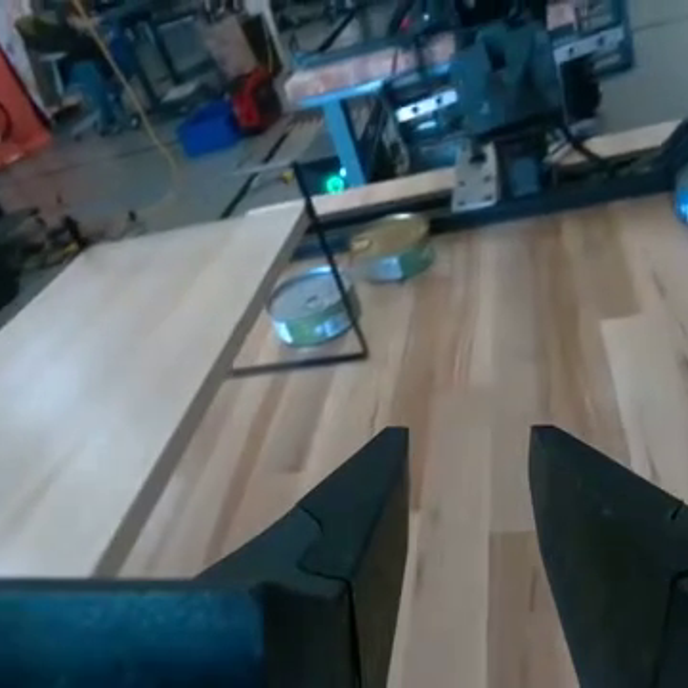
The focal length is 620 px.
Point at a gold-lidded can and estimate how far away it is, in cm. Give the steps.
Pixel: (392, 247)
Edge pixels: (353, 256), (430, 241)
Apparent span = sqrt((430 - 353)^2 + (256 - 241)^2) = 78 px
Real span ≈ 8.0 cm
Distance = focal length * real span / apparent span = 620 * 8.0 / 78 = 63.6 cm
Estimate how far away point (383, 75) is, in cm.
165.7
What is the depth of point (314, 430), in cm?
47.9
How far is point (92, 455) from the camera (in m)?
0.28
